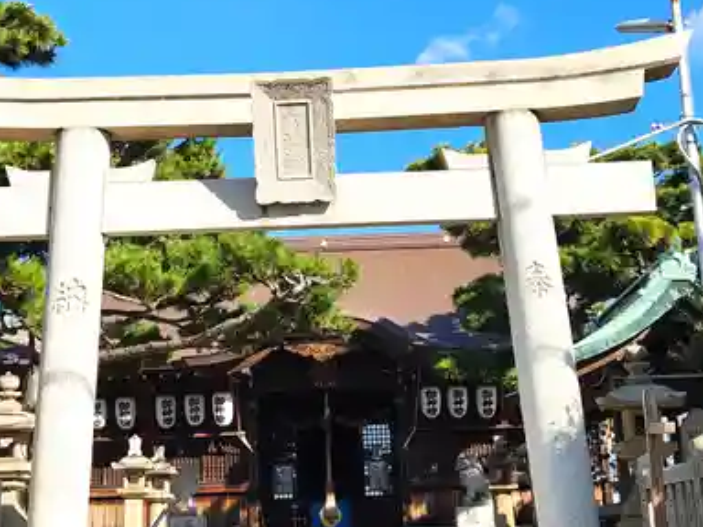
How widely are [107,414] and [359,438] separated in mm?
6095

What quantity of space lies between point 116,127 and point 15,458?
4.73 meters

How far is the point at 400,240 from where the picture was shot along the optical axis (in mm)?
31634

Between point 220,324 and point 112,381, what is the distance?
733cm

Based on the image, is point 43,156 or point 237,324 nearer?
point 43,156

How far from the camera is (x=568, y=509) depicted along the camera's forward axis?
28.4 ft

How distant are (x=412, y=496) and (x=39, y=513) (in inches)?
685

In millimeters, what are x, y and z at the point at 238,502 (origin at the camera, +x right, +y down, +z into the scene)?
(-2540, 5357, 25206)

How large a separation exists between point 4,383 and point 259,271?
5.61 metres

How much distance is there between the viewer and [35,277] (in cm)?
1449

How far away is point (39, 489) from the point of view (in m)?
8.63

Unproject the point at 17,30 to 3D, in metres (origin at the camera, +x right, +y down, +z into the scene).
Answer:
(-4.80, -3.34, 15.55)

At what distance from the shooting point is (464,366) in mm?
20860

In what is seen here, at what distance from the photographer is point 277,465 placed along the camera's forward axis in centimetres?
2656

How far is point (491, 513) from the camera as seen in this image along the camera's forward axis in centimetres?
2248

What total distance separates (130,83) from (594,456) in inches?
663

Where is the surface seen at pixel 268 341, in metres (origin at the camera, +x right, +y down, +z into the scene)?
(-1.68, 1.56, 22.39)

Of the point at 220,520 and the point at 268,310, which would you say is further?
the point at 220,520

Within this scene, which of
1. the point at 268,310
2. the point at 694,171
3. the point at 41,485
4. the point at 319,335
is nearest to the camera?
the point at 41,485

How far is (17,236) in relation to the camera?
9.39 meters

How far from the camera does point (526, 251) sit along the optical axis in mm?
9083

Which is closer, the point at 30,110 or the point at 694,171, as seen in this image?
the point at 30,110

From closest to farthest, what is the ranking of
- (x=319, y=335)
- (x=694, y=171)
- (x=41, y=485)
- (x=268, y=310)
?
(x=41, y=485)
(x=694, y=171)
(x=268, y=310)
(x=319, y=335)
